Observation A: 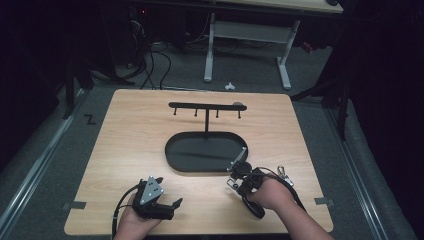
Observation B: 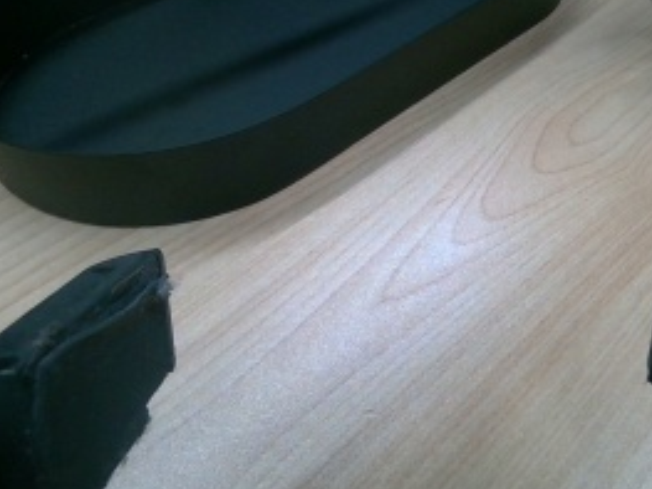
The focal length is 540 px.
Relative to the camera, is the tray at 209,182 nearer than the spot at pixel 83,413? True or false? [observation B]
False
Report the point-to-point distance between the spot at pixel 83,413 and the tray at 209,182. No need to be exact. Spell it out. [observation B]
Ten centimetres
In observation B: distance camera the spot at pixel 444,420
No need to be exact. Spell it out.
Thirteen centimetres
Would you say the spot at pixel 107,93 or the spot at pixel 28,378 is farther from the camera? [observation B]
The spot at pixel 107,93
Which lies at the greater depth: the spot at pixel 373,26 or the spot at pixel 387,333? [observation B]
The spot at pixel 373,26
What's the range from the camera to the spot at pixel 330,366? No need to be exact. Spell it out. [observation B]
Fourteen centimetres
